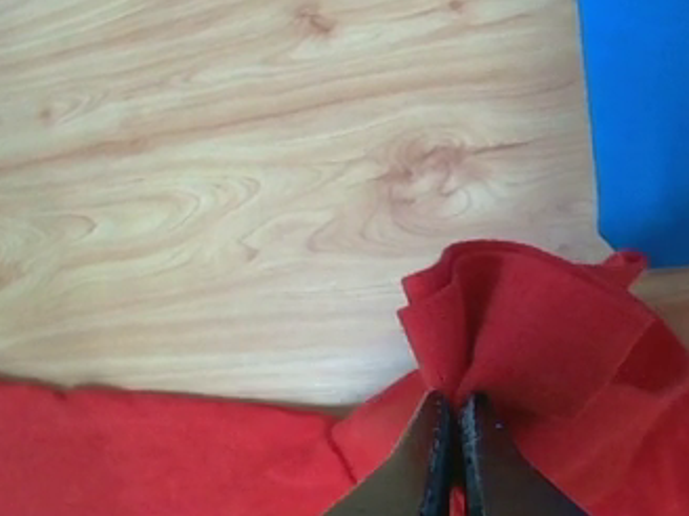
Between the surface at x=133, y=452 and the surface at x=517, y=57, how far is it? Use m. Answer in a sentence.
Answer:
Taking depth into account, the surface at x=517, y=57 and the surface at x=133, y=452 are 0.253 m apart.
Depth reading at the surface at x=19, y=416? Use m. Answer in a sentence.
Answer:
The range from the camera to the surface at x=19, y=416 is 0.431 m.
Is it the surface at x=120, y=437 or the surface at x=517, y=57 that's closer to the camera? Answer in a sentence.
Answer:
Of the surface at x=120, y=437 and the surface at x=517, y=57, the lower depth value goes to the surface at x=517, y=57.
What's nearer the camera in this picture, the surface at x=145, y=47 or the surface at x=477, y=82? Answer in a sentence.
Answer:
Weighing the surface at x=145, y=47 against the surface at x=477, y=82 for camera distance, the nearer is the surface at x=477, y=82.
What's the length of the vector from the surface at x=19, y=416 to the surface at x=145, y=47? Use m. Answer in a sentence.
Answer:
The distance of the surface at x=19, y=416 from the surface at x=145, y=47 is about 0.201 m.
I want to know how far the surface at x=137, y=340 is from the camera. Use m. Answer in a sentence.
Answer:
The surface at x=137, y=340 has a depth from the camera of 0.379 m.
Estimate depth: the surface at x=133, y=452. Use m. Answer in a sentence.
Answer:
From where the picture was taken, the surface at x=133, y=452 is about 0.391 m away.
